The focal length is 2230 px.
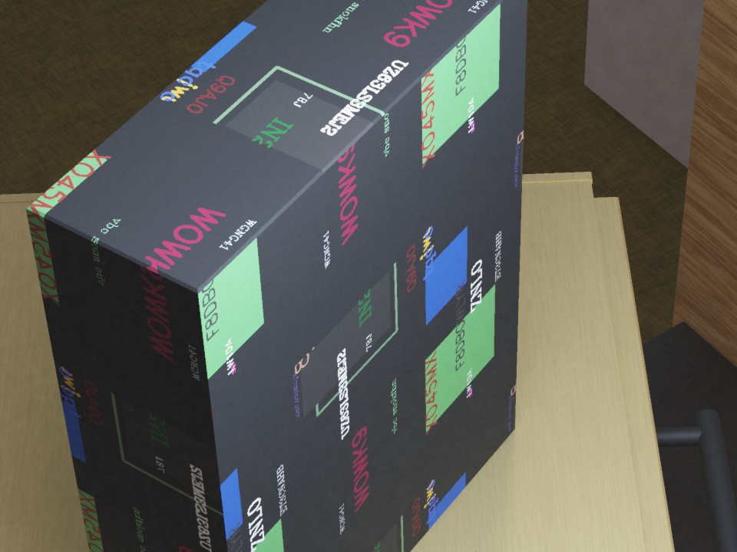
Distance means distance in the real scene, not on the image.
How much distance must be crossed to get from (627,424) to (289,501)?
20.3 centimetres

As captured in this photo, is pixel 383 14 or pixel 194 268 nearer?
pixel 194 268

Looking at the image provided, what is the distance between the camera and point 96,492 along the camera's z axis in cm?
72.1

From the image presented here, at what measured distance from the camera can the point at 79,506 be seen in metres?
0.84

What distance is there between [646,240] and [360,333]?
7.057ft

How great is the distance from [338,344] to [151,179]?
0.299 ft

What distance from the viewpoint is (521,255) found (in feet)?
3.06

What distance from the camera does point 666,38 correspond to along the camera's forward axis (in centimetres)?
282.9

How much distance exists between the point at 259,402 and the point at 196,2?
258.1 centimetres

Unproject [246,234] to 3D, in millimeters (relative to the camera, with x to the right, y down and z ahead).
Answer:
(-35, -12, 628)

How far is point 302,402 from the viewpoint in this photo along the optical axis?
695 millimetres

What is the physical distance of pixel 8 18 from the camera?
3.19 m

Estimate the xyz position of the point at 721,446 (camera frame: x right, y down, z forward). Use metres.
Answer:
(0.146, 0.071, 0.922)

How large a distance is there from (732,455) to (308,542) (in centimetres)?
85.3

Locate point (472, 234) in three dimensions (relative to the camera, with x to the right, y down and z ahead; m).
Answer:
(0.035, -0.014, 0.755)

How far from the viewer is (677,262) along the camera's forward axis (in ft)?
9.19

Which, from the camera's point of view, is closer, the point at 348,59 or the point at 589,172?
the point at 348,59

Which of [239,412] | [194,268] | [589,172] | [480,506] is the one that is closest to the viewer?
[194,268]

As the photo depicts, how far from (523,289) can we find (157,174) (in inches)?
11.88

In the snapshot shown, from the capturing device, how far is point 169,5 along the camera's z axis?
320.2 cm

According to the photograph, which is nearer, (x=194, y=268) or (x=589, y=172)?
(x=194, y=268)

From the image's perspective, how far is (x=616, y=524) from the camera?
2.723ft

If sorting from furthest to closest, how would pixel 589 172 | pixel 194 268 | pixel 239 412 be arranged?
pixel 589 172, pixel 239 412, pixel 194 268
